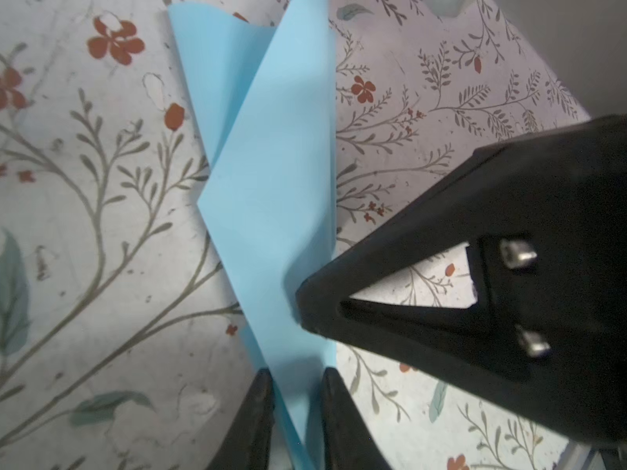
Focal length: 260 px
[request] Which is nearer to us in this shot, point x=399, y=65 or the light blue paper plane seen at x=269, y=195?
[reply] the light blue paper plane seen at x=269, y=195
